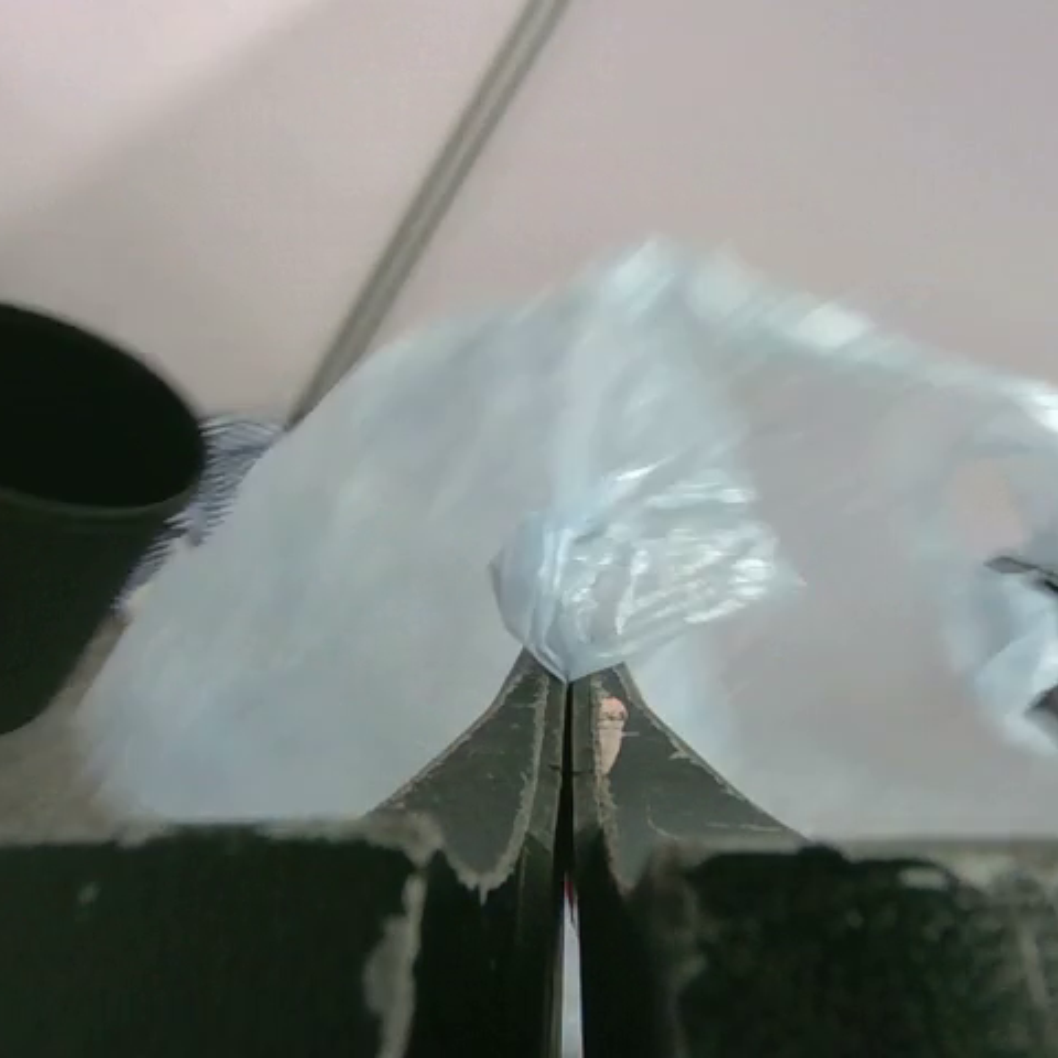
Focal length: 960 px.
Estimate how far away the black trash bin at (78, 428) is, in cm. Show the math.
Actual span ~ 28.6 cm
Edge pixels: (11, 308), (62, 681)
Span in pixels = sqrt((62 - 11)**2 + (681 - 308)**2) = 376 px
Depth = focal length * actual span / span in pixels = 960 * 28.6 / 376 = 73.0 cm
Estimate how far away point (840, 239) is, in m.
0.787
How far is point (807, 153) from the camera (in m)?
0.788
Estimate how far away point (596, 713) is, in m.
0.107
